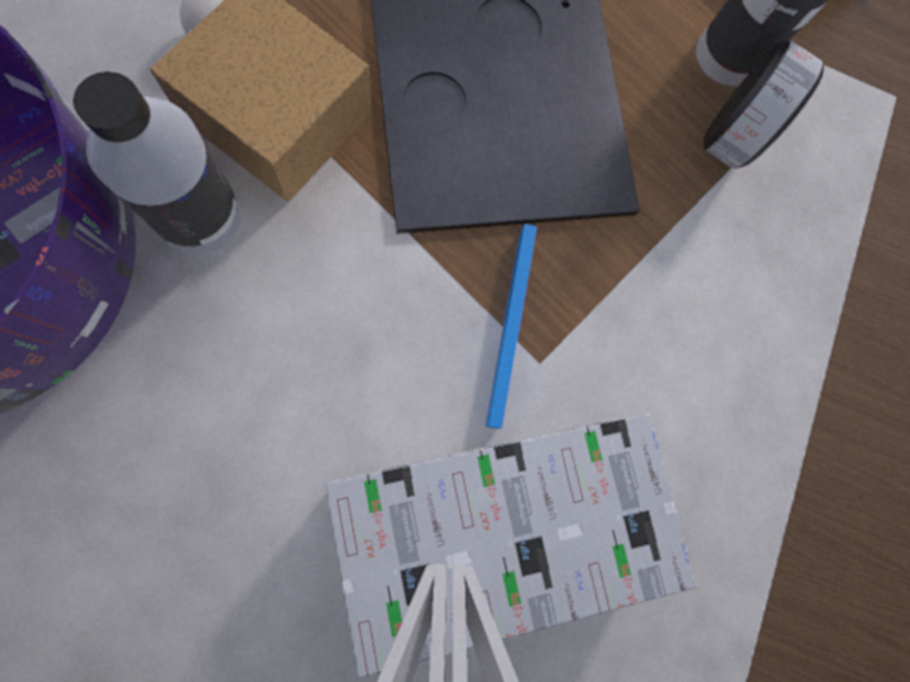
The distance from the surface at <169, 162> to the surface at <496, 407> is 23.9 centimetres.
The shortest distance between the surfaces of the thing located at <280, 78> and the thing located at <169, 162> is 1.7 centimetres.
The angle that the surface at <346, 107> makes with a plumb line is 0 deg.
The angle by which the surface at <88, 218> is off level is 88 deg.
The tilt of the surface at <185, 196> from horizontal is 90 deg.
